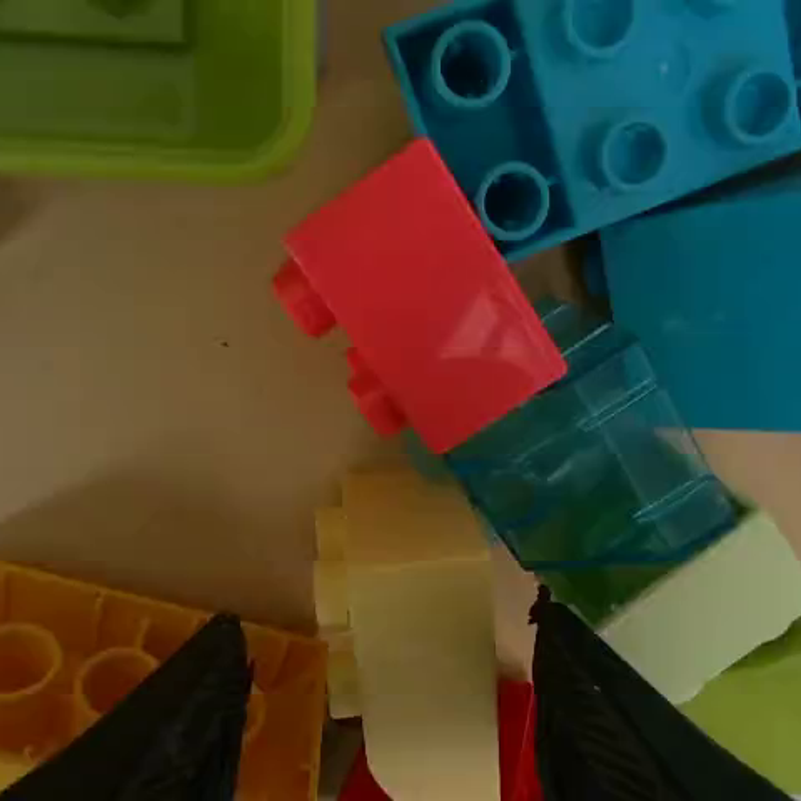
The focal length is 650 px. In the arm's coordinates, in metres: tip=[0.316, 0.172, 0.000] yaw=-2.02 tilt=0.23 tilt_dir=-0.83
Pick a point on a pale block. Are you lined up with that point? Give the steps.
Pale block: at (426, 668)
Spot straight below the gripper: (391, 643)
Gap right in the image ≈ 0.004 m
Gap up in the image ≈ 0.001 m
Image right, in the arm's axes = (cos(yaw), sin(yaw)) = (cos(-2.02), sin(-2.02)) = (-0.434, -0.901)
Image up, in the arm's axes = (-sin(yaw), cos(yaw)) = (0.901, -0.434)
Move = gap right × image right + gap up × image up = 0.004 × (-0.434, -0.901) + 0.001 × (0.901, -0.434) = (-0.001, -0.004) m
Target = tip + move = (0.316, 0.172) + (-0.001, -0.004) = (0.315, 0.168) m
Length of the move = √((-0.001)² + (-0.004)²) = 0.004 m
Lined up (within 0.02 m)? 0.004 < 0.02, so yes
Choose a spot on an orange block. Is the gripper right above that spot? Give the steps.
Orange block: at (59, 633)
Spot straight below the gripper: (391, 643)
Gap right in the image ≈ -0.055 m
Gap up in the image ≈ -0.006 m
Image right, in the arm's axes = (cos(yaw), sin(yaw)) = (cos(-2.02), sin(-2.02)) = (-0.434, -0.901)
Image up, in the arm's axes = (-sin(yaw), cos(yaw)) = (0.901, -0.434)
Move = gap right × image right + gap up × image up = -0.055 × (-0.434, -0.901) + (-0.006) × (0.901, -0.434) = (0.018, 0.052) m
Target = tip + move = (0.316, 0.172) + (0.018, 0.052) = (0.334, 0.224) m
Length of the move = √(0.018² + 0.052²) = 0.055 m
Lined up (within 0.02 m)? 0.055 ≥ 0.02, so no
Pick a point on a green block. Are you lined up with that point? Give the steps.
Green block: at (708, 608)
Spot straight below the gripper: (391, 643)
Gap right in the image ≈ 0.043 m
Gap up in the image ≈ 0.007 m
Image right, in the arm's axes = (cos(yaw), sin(yaw)) = (cos(-2.02), sin(-2.02)) = (-0.434, -0.901)
Image up, in the arm's axes = (-sin(yaw), cos(yaw)) = (0.901, -0.434)
Move = gap right × image right + gap up × image up = 0.043 × (-0.434, -0.901) + 0.007 × (0.901, -0.434) = (-0.012, -0.042) m
Target = tip + move = (0.316, 0.172) + (-0.012, -0.042) = (0.304, 0.130) m
Length of the move = √((-0.012)² + (-0.042)²) = 0.044 m
Lined up (within 0.02 m)? 0.044 ≥ 0.02, so no
